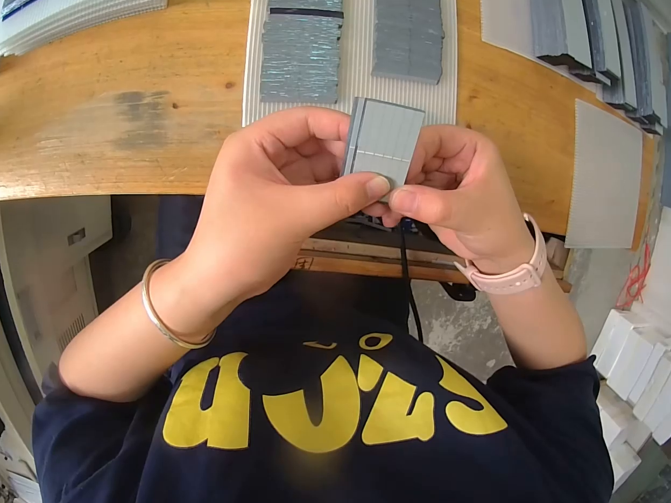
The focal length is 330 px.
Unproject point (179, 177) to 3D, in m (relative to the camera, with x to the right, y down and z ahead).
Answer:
(-0.113, -0.055, 0.217)

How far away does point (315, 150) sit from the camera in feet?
0.576

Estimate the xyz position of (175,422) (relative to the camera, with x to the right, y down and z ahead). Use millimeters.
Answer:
(-95, 100, 159)

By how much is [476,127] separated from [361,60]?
10.7 cm

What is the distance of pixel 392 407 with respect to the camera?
7.78 inches

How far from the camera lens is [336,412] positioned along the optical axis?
191 millimetres

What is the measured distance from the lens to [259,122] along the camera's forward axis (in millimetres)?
146

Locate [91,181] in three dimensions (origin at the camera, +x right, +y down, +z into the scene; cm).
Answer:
(-19.0, -5.9, 20.3)

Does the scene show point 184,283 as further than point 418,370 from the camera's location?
No

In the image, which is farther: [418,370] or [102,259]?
[102,259]

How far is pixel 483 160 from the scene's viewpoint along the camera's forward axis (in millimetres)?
172

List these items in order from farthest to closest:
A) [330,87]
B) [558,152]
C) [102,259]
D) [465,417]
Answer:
[102,259], [558,152], [330,87], [465,417]

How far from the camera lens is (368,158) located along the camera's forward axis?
0.152m

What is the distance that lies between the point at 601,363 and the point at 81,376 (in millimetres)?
2183

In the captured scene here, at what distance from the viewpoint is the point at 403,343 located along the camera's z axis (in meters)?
0.253

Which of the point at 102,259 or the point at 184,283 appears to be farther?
the point at 102,259

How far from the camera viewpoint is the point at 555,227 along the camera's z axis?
0.282 m

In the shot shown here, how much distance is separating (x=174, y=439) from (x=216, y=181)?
5.69 inches

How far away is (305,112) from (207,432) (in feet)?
0.581

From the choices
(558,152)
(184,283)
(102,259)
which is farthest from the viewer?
(102,259)

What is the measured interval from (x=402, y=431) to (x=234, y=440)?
104 mm

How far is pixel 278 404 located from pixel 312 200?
0.123 meters

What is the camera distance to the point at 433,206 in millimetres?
157
